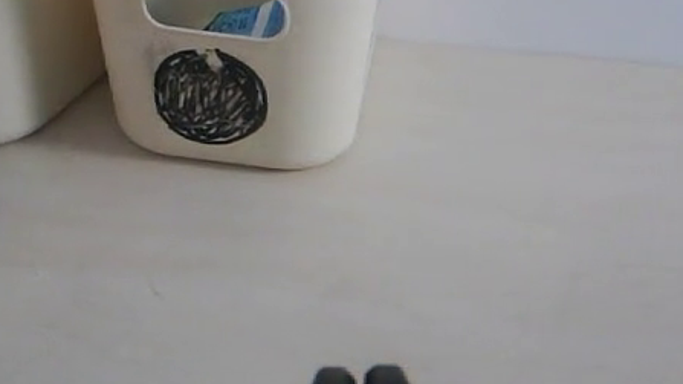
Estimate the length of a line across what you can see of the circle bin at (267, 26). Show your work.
Real size ≈ 15.8 cm
Edge pixels: (100, 26), (373, 26)
Apparent size = 373 - 100 = 273 px
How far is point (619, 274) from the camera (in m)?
0.42
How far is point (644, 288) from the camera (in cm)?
41.7
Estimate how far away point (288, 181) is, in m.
0.47
